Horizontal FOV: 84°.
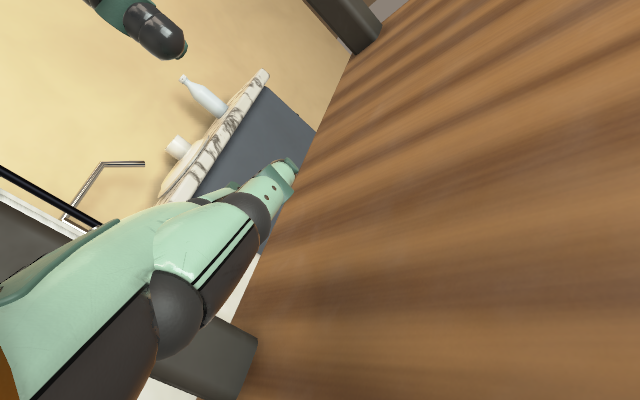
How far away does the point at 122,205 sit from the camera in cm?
119.9

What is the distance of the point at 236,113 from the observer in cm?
127.8

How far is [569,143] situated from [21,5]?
5.282 feet

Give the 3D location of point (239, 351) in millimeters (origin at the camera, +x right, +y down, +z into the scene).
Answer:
(-58, 110, 257)

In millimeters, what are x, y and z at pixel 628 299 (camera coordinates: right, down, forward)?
(104, 34, 120)

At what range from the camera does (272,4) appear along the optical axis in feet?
6.607

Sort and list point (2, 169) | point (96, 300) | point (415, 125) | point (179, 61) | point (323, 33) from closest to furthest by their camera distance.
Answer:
point (96, 300) → point (415, 125) → point (2, 169) → point (179, 61) → point (323, 33)

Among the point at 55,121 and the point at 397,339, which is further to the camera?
the point at 55,121

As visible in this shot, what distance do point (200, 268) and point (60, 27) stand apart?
1.570 m

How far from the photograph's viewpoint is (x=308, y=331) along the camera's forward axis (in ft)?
0.769

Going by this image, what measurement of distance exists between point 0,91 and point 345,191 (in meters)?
1.278

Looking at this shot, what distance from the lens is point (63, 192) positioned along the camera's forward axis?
1.099 meters

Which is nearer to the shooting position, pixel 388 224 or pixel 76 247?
pixel 76 247

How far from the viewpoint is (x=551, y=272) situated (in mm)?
143

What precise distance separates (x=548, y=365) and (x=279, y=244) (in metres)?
0.254

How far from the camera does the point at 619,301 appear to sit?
0.398ft

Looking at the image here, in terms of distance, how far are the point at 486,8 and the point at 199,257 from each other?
14.19 inches

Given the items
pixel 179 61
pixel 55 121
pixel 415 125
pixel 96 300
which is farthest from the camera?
pixel 179 61

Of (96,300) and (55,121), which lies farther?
(55,121)

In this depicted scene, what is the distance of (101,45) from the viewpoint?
1.306m

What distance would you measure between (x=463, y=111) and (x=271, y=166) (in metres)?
0.180

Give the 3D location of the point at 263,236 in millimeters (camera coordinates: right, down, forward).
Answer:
(-17, 11, 106)

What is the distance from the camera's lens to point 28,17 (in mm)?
1173
